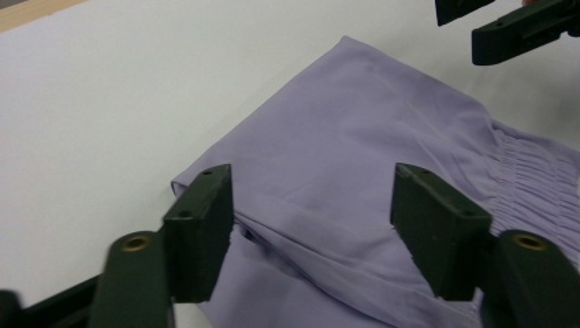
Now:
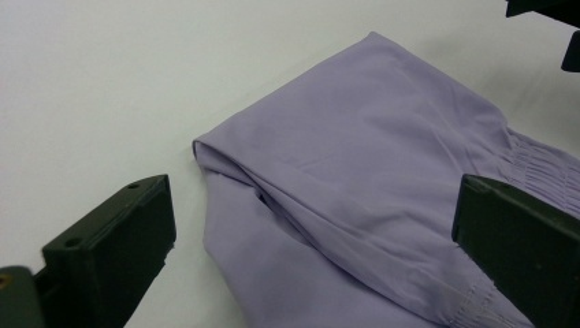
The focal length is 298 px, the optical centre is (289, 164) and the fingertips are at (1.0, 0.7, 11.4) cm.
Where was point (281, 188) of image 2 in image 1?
[265, 223]
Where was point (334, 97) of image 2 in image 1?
[312, 114]
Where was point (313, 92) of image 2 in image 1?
[290, 111]
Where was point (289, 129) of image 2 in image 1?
[269, 155]
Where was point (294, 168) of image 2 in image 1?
[278, 199]
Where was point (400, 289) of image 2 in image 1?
[400, 314]
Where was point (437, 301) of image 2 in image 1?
[439, 323]
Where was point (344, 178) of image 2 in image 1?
[329, 202]
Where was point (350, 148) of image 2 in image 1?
[334, 168]
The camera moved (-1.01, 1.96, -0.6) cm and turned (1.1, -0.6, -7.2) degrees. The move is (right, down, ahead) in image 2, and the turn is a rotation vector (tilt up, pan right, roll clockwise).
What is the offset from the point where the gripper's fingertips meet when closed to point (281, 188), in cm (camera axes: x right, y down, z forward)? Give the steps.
Same point in image 1: (265, 223)
Lens distortion: small
Without the rotation = (265, 223) rotated by (-1.1, 0.6, 7.2) degrees = (260, 226)
Disparity in y = 226 − 188 = 38 px
Pixels from centre = 226 − 164 = 62 px
Depth = (focal length × move down − pixels from centre × move ahead) / disparity = (298 × 1.96 − 62 × (-0.6)) / 38 = (584.08 − (-37.2)) / 38 = 621.28 / 38 = 16.3 cm
Right of the camera = (x − centre x) × depth / focal length = (281 − 289) × 16.3 / 298 = -0.4 cm
Down from the camera = (y − centre y) × depth / focal length = (188 − 164) × 16.3 / 298 = 1.3 cm
Offset = (right, down, depth) − fingertips = (-0.4, 1.3, 16.3) − (1.0, 0.7, 11.4) = (-1.4, 0.6, 4.9) cm
Between the fingers? no
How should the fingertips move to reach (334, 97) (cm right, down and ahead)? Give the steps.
Same point in image 1: (312, 114)
Lens distortion: small
Without the rotation = (312, 114) rotated by (-1.1, 0.6, 7.2) degrees = (321, 123)
Disparity in y = 123 − 97 = 26 px
Pixels from centre = 123 − 164 = -41 px
Depth = (focal length × move down − pixels from centre × move ahead) / disparity = (298 × 1.96 − (-41) × (-0.6)) / 26 = (584.08 − 24.6) / 26 = 559.48 / 26 = 21.5 cm
Right of the camera = (x − centre x) × depth / focal length = (334 − 289) × 21.5 / 298 = 3.2 cm
Down from the camera = (y − centre y) × depth / focal length = (97 − 164) × 21.5 / 298 = -4.8 cm
Offset = (right, down, depth) − fingertips = (3.2, -4.8, 21.5) − (1.0, 0.7, 11.4) = (2.2, -5.5, 10.1) cm
Between the fingers? no
